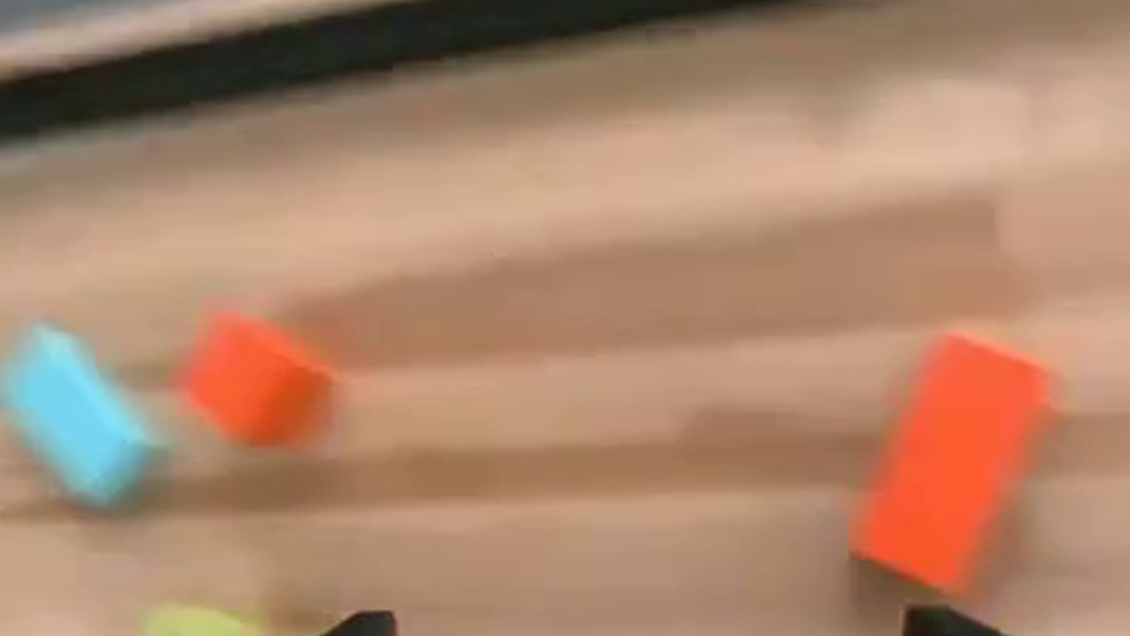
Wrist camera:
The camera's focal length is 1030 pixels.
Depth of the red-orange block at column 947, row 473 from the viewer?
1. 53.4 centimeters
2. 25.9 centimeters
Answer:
2.
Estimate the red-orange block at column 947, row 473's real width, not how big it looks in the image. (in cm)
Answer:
3.2 centimeters
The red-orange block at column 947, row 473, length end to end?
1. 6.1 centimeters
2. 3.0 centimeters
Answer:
1.
